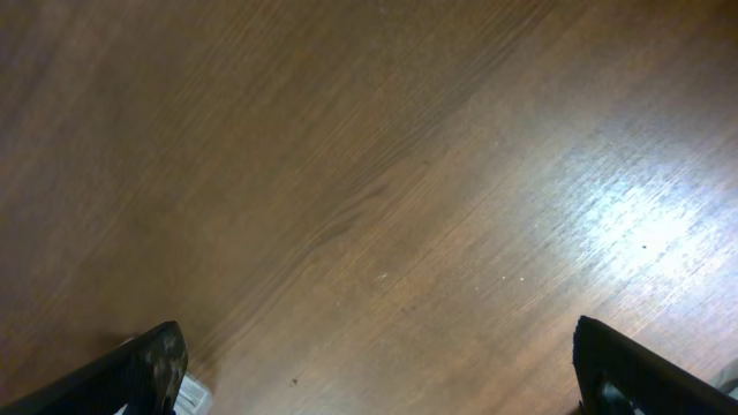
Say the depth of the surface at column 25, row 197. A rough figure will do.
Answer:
15 inches
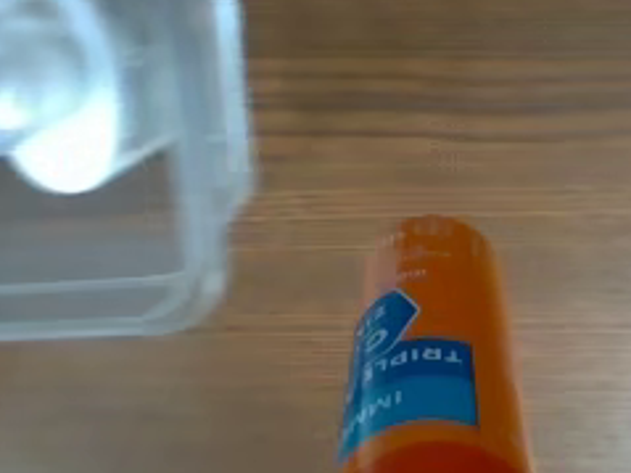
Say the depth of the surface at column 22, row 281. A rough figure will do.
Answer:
14 inches
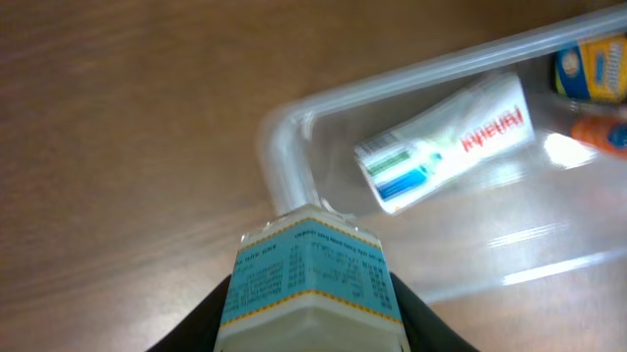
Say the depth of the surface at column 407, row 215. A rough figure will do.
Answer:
11 inches
